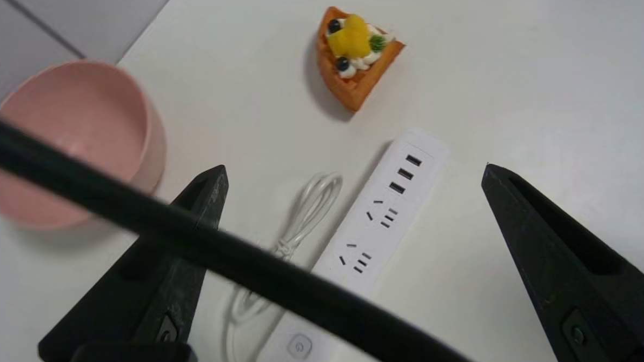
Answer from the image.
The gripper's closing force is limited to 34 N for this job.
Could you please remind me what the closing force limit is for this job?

34 N

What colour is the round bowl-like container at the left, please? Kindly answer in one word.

Pink

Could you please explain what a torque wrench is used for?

It is used to tighten a bolt or nut to a specific torque.

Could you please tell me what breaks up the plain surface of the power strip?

Dark socket slots

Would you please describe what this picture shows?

A gripper is held over a pale surface with a power strip and its bundled cord, a round container and a small waffle-like item with toppings.

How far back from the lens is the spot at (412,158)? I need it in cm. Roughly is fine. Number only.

30

